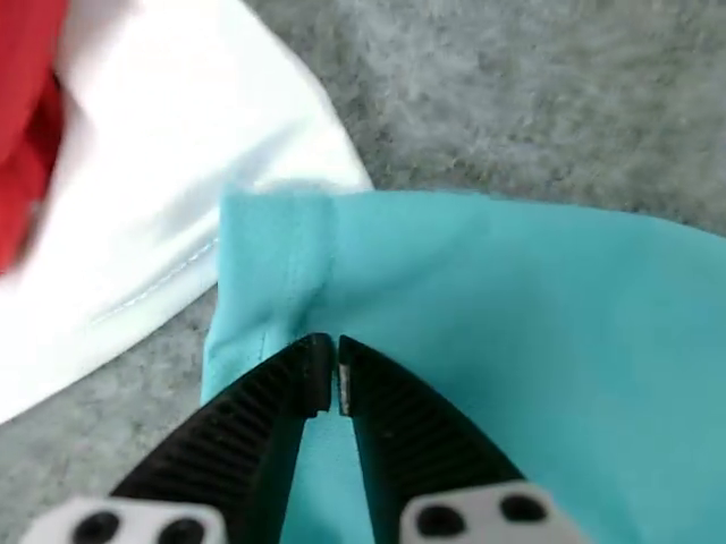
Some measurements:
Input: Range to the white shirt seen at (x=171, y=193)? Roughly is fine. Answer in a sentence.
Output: I'd estimate 4 inches.
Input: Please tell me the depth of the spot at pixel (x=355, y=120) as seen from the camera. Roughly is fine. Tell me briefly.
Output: About 4 inches from the camera.
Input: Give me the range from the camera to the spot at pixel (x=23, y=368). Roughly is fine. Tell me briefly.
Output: 5 inches, roughly.
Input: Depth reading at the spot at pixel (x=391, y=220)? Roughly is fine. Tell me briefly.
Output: Close to 4 inches.
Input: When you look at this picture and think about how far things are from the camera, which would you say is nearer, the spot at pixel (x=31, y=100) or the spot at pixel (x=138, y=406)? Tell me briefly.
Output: The spot at pixel (x=31, y=100).
